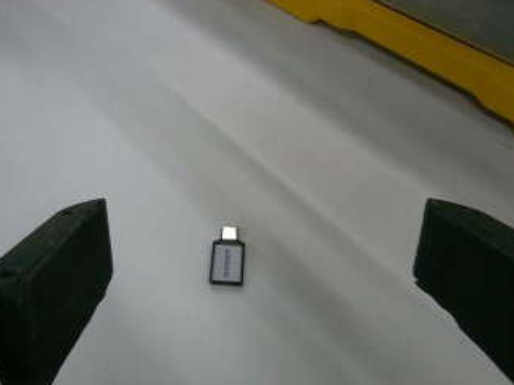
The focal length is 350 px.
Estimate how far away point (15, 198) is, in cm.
17.6
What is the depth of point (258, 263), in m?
0.154
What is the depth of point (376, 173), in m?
0.172
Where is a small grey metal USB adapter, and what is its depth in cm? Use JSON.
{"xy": [227, 247], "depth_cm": 15.4}
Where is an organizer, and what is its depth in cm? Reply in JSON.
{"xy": [493, 42], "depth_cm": 17.0}
